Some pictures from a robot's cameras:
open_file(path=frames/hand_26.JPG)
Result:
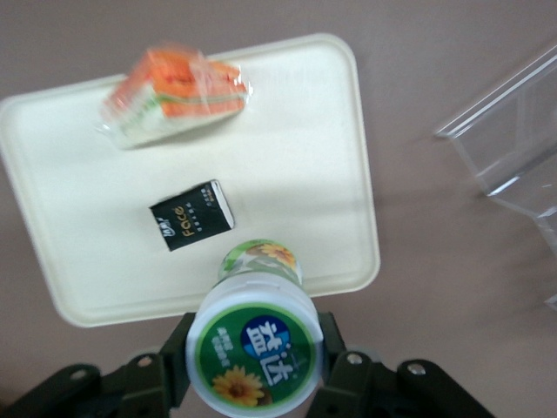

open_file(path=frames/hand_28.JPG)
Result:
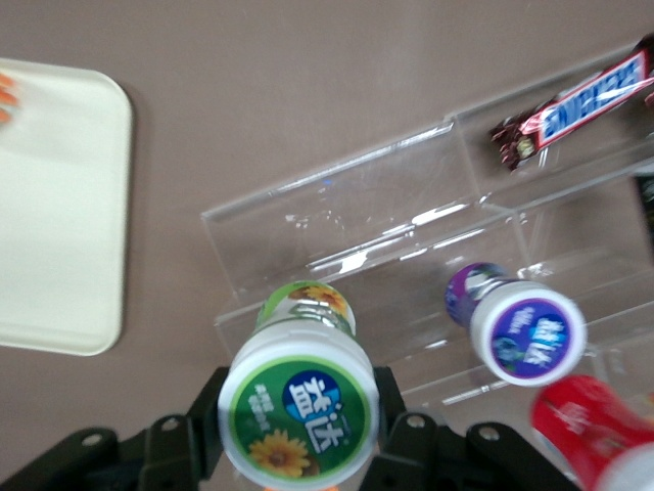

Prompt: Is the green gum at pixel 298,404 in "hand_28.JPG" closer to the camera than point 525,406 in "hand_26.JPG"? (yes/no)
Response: Yes

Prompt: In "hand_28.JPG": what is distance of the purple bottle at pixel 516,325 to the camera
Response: 20.5 centimeters

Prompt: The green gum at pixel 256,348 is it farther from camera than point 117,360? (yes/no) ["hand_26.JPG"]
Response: No

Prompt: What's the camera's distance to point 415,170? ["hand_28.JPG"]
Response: 35.9 centimeters

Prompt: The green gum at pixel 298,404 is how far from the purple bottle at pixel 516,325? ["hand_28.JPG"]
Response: 13.5 centimeters

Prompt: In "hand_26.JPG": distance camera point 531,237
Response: 35.8 centimeters

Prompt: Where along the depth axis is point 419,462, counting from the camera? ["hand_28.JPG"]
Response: 8.4 centimeters

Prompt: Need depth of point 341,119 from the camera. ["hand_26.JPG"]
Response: 34.1 centimeters

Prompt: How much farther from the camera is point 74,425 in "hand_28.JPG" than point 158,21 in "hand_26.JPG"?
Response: 7.2 centimeters

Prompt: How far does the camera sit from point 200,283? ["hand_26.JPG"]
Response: 38.8 centimeters

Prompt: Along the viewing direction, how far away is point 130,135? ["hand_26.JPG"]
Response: 32.6 centimeters

